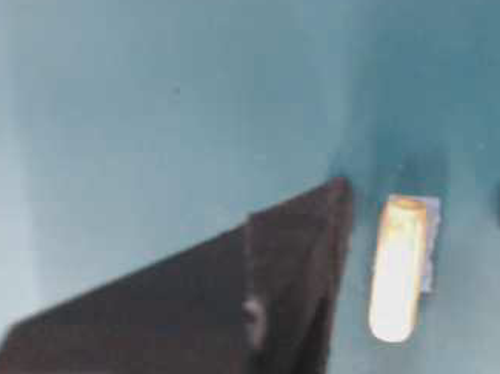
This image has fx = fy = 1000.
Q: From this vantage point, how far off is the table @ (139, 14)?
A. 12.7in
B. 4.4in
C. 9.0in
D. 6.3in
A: D
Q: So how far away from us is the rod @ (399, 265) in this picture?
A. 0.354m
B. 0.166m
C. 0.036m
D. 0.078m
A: B
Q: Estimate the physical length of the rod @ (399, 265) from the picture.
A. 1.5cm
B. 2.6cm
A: B
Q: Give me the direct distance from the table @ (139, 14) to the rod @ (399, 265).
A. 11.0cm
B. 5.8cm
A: B
